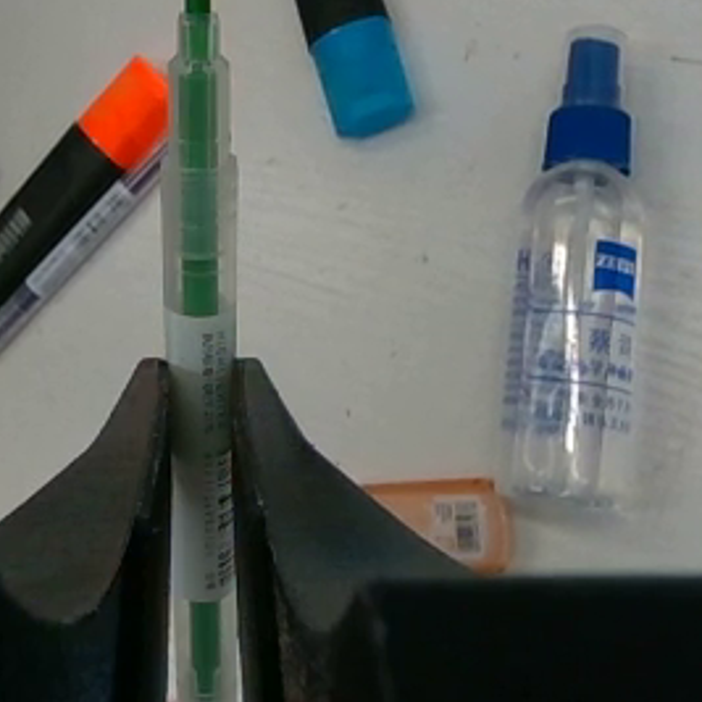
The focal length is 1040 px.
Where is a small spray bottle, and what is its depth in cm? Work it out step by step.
Position in the image: (571, 377)
Edge pixels: (568, 503), (581, 30)
Size in pixels = sqrt((581 - 568)^2 + (503 - 30)^2) = 473 px
Real size: about 12.9 cm
Depth = focal length * real size / size in pixels = 1040 * 12.9 / 473 = 28.4 cm
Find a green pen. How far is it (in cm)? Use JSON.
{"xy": [198, 193], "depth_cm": 13.1}
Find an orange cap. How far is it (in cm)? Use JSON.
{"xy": [127, 122], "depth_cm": 34.8}
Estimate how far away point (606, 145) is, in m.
0.275
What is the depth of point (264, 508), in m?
0.092
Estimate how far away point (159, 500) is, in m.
0.095
